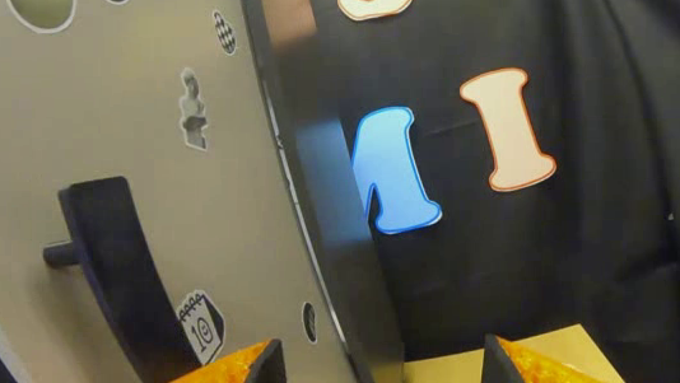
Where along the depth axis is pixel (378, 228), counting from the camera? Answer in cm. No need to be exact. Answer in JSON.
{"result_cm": 89}
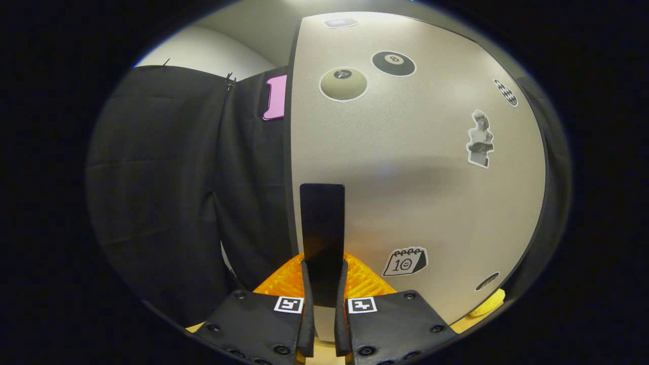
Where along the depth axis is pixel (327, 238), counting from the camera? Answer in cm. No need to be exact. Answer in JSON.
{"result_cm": 11}
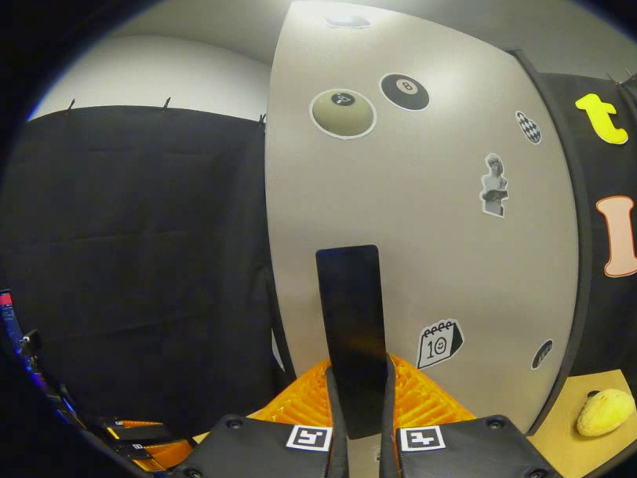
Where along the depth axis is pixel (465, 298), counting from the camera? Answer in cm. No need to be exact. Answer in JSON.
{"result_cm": 16}
